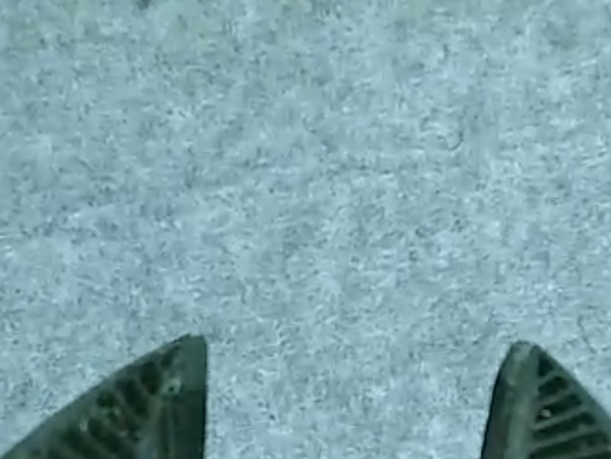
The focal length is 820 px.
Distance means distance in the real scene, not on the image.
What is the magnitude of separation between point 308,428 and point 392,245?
0.055 meters

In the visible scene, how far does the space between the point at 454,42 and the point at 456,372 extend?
0.093m

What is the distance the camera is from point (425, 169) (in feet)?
0.765

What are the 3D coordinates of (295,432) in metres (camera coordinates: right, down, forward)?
(-0.003, 0.055, 0.224)

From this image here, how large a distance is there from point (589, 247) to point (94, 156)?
0.466ft

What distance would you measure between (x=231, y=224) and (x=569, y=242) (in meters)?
0.097

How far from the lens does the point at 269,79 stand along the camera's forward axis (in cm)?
22.5

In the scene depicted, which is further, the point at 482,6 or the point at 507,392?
the point at 482,6

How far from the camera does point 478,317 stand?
0.771 feet

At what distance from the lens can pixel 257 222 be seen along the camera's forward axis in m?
0.223

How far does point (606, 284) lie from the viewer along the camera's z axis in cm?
24.2

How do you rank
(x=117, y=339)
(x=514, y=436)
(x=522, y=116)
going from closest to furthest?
(x=514, y=436) < (x=117, y=339) < (x=522, y=116)

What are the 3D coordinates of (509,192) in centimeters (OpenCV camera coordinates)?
(5.8, -1.0, 23.8)

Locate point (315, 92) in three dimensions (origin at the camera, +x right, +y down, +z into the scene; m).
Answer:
(0.003, -0.038, 0.228)

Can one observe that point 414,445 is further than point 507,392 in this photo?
Yes

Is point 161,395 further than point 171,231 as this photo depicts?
No

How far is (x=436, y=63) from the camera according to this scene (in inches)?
9.23

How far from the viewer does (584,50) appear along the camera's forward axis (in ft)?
0.798

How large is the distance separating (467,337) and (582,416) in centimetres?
12.4

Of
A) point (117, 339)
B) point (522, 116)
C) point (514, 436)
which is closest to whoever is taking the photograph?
point (514, 436)

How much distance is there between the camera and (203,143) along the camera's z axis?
22.1 centimetres

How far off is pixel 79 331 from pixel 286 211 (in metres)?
0.064

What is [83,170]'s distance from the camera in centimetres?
21.5
